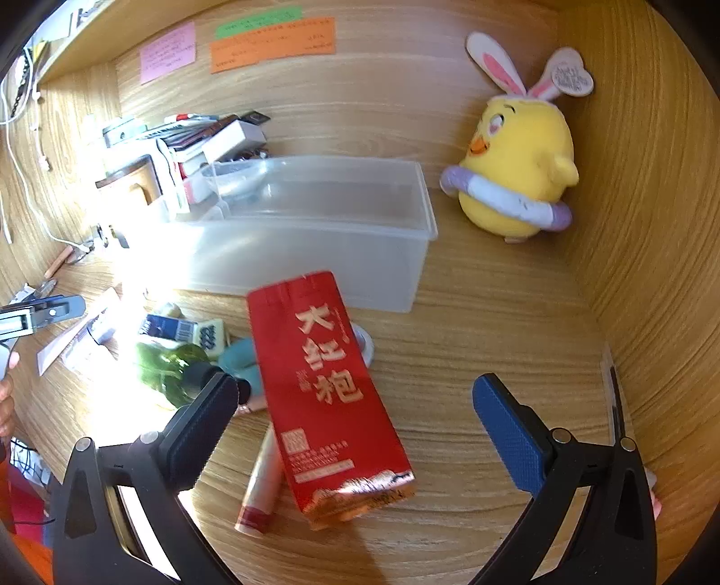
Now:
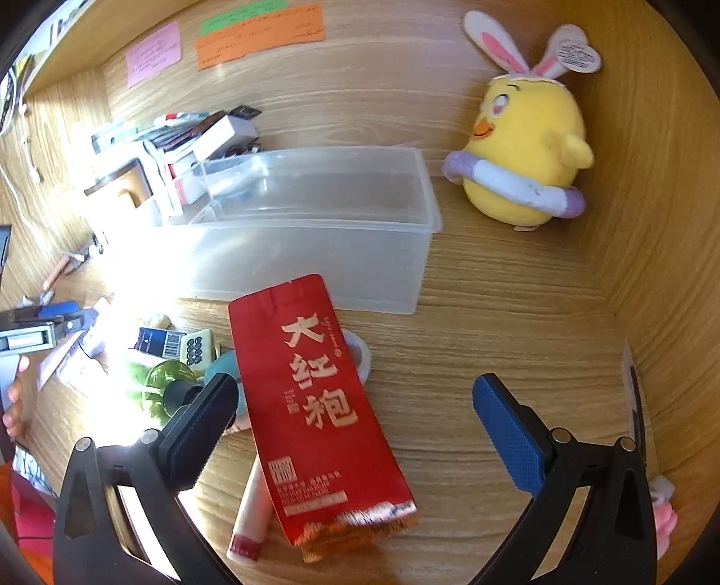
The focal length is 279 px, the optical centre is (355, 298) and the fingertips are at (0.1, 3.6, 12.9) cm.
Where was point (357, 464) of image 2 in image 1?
[363, 436]
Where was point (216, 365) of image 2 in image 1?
[228, 352]
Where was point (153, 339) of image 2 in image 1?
[166, 326]
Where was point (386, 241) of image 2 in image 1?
[387, 245]
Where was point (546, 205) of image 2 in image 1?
[534, 219]
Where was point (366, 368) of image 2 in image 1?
[369, 354]
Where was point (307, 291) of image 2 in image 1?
[318, 285]
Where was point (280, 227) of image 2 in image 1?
[287, 228]
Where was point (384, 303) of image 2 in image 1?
[382, 302]
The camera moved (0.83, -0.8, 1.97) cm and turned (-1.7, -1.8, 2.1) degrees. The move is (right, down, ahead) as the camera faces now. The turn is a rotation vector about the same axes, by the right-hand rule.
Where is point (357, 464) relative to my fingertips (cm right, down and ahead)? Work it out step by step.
In image 1: (363, 436)
Lens distortion: too large to triangulate
Depth ≈ 9.7 cm
Right of the camera ≈ 0.1 cm
Down from the camera ≈ 6.6 cm
Offset = (right, down, depth) − fingertips = (0.1, 6.6, 9.7) − (0.1, 3.6, 12.9) = (0.0, 3.0, -3.2) cm
If I closed now, would that point be between the fingertips? no
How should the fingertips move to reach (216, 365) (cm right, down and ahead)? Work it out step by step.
In image 1: (228, 352)
Lens distortion: too large to triangulate
Depth ≈ 14.5 cm
Right of the camera ≈ -8.1 cm
Down from the camera ≈ 3.9 cm
Offset = (right, down, depth) − fingertips = (-8.1, 3.9, 14.5) − (0.1, 3.6, 12.9) = (-8.2, 0.3, 1.6) cm
If I closed now, would that point be between the fingertips? no
